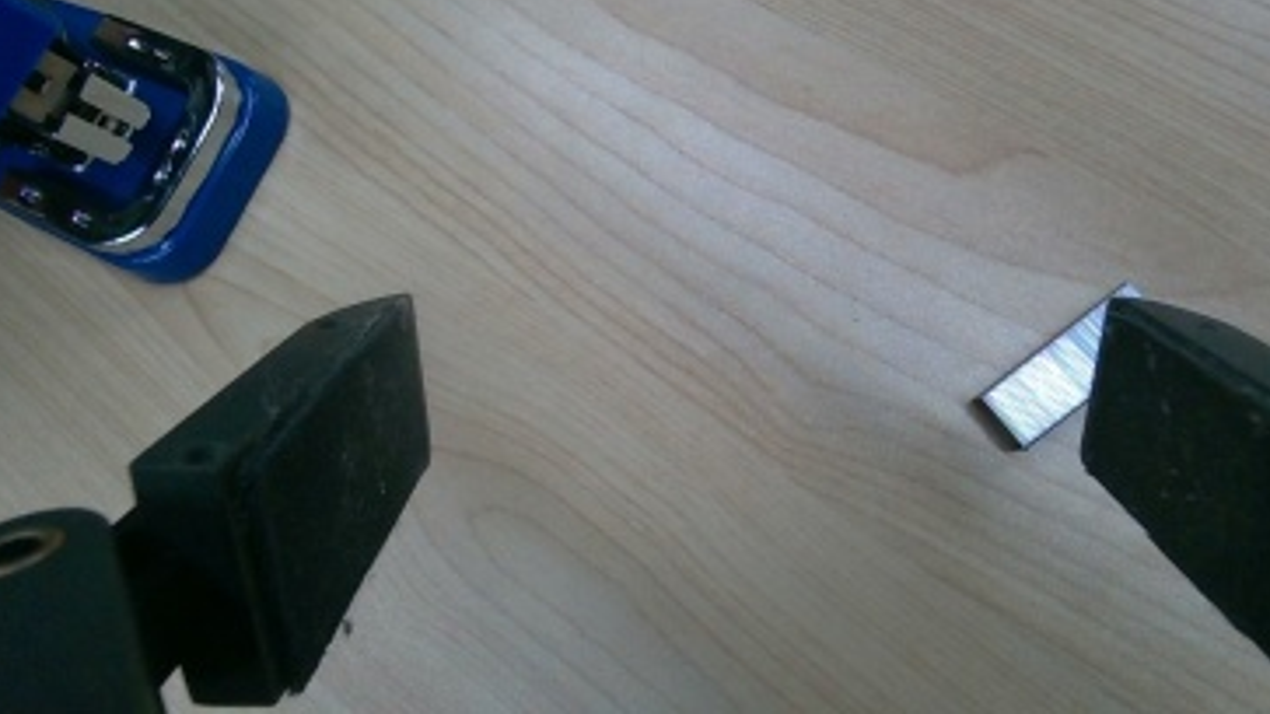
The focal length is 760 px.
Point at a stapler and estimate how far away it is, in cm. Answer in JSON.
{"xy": [117, 124], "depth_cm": 16.8}
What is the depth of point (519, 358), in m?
0.166
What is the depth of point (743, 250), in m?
0.164
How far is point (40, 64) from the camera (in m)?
0.157
